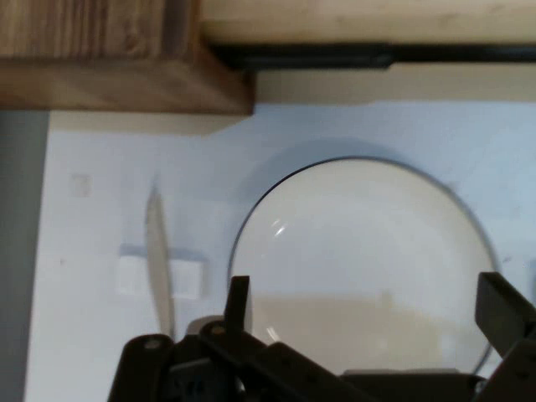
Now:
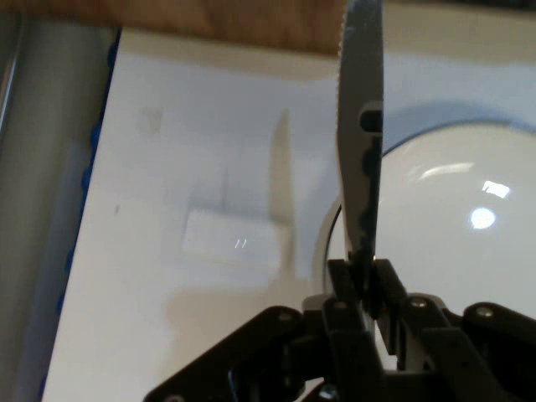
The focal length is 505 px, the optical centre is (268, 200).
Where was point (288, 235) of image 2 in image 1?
[203, 269]
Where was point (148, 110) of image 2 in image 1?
[79, 175]
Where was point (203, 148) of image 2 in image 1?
[127, 202]
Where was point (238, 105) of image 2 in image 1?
[150, 162]
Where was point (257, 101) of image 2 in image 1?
[166, 157]
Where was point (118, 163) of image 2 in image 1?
[59, 224]
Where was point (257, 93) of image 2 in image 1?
[165, 150]
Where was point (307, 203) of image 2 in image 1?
[216, 239]
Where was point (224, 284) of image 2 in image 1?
[155, 318]
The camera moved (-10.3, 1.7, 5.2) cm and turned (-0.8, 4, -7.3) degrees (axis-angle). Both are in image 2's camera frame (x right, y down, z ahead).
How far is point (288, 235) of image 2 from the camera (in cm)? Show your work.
Same point in image 1: (203, 269)
Lens distortion: small
Corrected for the turn = (203, 269) rotated by (0.8, -4, 7.3) degrees = (159, 251)
Shift in x = 159 − 288 = -129 px
Pixels from centre = 159 − 268 = -109 px
Depth = (focal length × move right − pixels from centre × move ahead) / shift = (505 × (-10.3) − (-109) × 5.2) / (-129) = (-5201.5 − (-566.8)) / (-129) = -4634.7 / (-129) = 35.9 cm
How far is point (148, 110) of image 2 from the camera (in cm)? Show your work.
Same point in image 1: (79, 175)
Lens distortion: small
Corrected for the turn = (79, 175) rotated by (0.8, -4, 7.3) degrees = (43, 140)
Shift in x = 43 − 148 = -105 px
Pixels from centre = 43 − 268 = -225 px
Depth = (focal length × move right − pixels from centre × move ahead) / shift = (505 × (-10.3) − (-225) × 5.2) / (-105) = (-5201.5 − (-1170)) / (-105) = -4031.5 / (-105) = 38.4 cm
